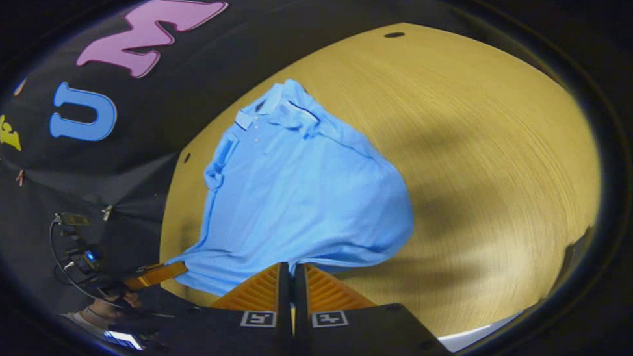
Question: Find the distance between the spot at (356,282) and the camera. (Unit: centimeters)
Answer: Roughly 18.3 centimeters.

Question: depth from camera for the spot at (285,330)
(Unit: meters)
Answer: Roughly 0.053 meters.

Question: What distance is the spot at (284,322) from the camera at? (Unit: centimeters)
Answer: Roughly 6.0 centimeters.

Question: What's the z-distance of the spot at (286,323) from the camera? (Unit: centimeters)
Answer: Roughly 6.0 centimeters.

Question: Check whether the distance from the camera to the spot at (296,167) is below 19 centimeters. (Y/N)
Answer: N.

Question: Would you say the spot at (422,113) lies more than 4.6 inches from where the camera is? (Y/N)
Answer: Y.

